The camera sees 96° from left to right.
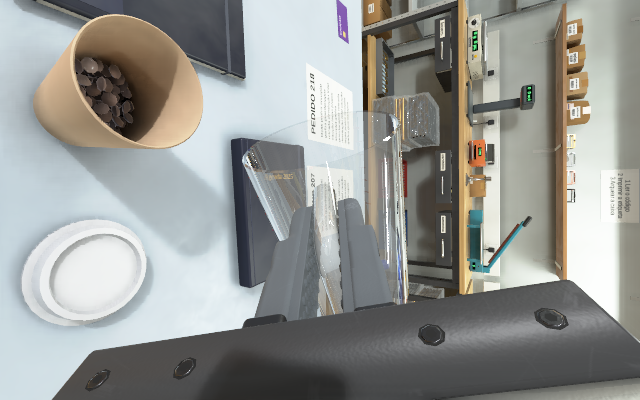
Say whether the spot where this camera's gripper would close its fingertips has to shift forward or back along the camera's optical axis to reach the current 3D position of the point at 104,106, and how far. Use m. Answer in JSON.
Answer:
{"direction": "forward", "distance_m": 0.081}

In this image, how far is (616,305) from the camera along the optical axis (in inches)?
74.18

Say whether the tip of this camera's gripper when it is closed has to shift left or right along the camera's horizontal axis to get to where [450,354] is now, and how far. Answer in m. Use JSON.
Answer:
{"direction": "right", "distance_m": 0.018}

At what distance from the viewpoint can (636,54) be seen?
1.828 meters

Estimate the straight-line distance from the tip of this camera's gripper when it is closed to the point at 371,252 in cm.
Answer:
5.3

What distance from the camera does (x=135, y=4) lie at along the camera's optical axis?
0.941ft

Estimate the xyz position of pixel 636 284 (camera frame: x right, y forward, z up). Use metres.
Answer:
(1.999, 1.836, -0.534)

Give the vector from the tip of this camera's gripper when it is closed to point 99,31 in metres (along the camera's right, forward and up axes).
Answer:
(-0.149, 0.038, 0.120)

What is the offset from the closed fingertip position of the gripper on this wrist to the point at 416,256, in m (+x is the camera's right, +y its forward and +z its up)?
(0.840, 2.393, -0.485)

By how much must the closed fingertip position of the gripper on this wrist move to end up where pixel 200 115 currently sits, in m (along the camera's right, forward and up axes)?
(-0.100, 0.081, 0.078)

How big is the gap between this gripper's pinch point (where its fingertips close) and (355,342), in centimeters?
9.7

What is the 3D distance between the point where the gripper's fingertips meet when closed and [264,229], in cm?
29.2

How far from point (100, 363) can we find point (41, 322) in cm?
25.3

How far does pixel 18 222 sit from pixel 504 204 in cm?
256.2

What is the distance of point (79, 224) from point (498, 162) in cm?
249.1

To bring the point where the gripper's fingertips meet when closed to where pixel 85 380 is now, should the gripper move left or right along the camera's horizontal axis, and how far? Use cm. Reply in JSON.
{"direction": "left", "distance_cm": 5.6}

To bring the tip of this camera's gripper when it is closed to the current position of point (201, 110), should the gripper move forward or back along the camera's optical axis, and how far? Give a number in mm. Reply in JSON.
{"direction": "forward", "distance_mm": 81}

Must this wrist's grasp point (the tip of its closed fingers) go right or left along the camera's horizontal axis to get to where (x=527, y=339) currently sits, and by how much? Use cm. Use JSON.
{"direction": "right", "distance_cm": 3.0}

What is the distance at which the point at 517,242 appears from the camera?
2160 millimetres

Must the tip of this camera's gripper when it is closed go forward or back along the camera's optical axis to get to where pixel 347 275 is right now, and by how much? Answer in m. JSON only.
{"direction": "back", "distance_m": 0.058}
